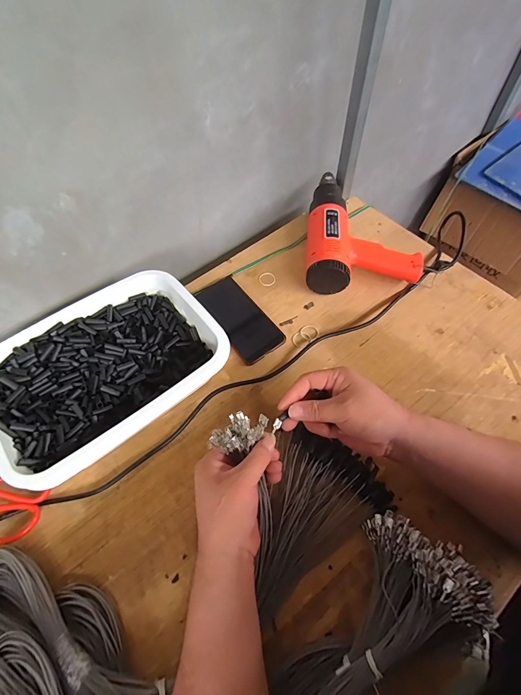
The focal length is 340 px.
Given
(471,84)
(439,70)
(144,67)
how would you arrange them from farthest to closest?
(471,84)
(439,70)
(144,67)

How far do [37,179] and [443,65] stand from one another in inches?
37.94

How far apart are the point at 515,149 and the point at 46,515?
1585 mm

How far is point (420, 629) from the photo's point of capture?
316 mm

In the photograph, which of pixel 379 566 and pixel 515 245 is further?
pixel 515 245

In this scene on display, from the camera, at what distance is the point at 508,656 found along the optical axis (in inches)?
18.01

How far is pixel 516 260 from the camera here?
1.103 meters

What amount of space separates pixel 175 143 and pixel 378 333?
419mm

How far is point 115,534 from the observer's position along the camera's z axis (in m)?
0.410

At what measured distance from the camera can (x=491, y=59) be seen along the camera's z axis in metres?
1.022

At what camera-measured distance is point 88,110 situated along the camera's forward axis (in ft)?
1.319

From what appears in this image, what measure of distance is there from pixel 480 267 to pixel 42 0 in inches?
53.11

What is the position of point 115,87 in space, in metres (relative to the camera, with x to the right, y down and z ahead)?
(-0.174, -0.312, 0.403)

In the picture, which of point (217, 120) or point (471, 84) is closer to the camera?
point (217, 120)

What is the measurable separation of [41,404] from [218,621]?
1.032ft

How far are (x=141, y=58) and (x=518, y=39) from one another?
1.284 metres

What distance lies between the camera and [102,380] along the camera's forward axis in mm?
458

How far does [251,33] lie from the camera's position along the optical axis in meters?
0.472

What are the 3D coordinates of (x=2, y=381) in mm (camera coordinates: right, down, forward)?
(-320, 42, 419)

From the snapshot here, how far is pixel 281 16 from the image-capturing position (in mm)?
482

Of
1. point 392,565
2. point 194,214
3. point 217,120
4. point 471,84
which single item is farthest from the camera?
point 471,84

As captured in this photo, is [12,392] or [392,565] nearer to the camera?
[392,565]

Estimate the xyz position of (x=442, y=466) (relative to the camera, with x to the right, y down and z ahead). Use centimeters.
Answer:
(19.7, 12.9, 36.5)
